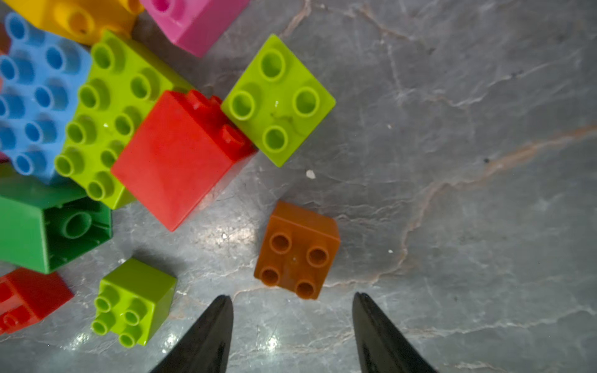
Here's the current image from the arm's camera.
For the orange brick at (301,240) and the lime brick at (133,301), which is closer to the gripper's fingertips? the orange brick
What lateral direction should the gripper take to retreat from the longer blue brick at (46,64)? right
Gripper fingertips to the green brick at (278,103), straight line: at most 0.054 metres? no
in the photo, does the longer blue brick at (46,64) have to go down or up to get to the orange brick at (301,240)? down
